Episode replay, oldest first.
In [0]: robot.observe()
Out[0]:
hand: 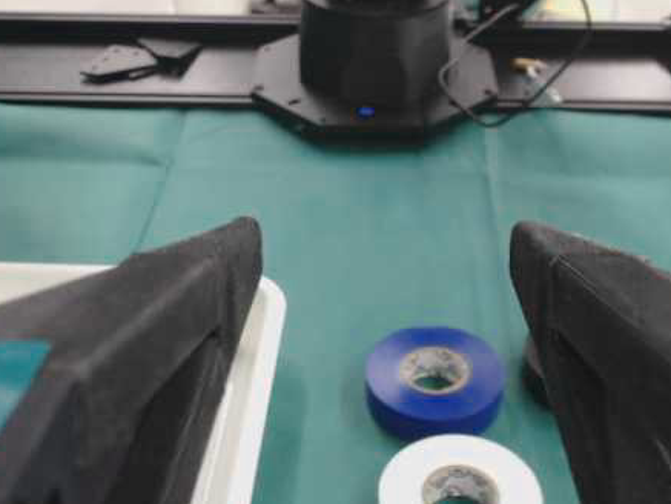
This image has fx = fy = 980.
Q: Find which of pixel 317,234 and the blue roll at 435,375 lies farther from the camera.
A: pixel 317,234
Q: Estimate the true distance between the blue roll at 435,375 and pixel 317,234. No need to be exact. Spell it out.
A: seven inches
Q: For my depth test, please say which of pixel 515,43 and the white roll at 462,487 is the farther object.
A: pixel 515,43
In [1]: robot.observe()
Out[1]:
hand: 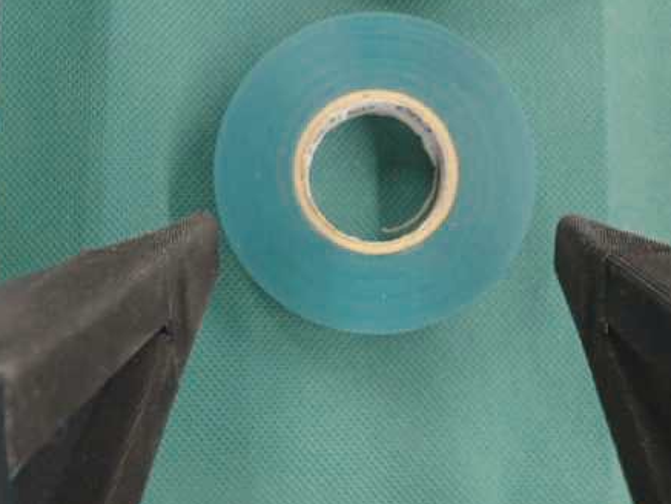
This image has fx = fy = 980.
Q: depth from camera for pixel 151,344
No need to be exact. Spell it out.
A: six inches
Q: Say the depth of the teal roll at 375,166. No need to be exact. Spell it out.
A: nine inches
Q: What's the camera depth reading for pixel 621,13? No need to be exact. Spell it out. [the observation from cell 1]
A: nine inches
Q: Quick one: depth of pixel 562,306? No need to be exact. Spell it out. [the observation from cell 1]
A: nine inches
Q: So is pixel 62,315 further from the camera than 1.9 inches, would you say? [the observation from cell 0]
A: yes
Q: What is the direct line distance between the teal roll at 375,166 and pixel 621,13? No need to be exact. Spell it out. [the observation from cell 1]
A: three inches
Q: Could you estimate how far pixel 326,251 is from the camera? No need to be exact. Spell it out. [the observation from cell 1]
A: nine inches
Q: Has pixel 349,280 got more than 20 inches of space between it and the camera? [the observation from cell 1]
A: no
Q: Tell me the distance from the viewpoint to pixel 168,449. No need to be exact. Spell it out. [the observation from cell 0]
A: five inches
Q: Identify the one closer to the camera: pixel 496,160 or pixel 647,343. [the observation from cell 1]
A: pixel 647,343
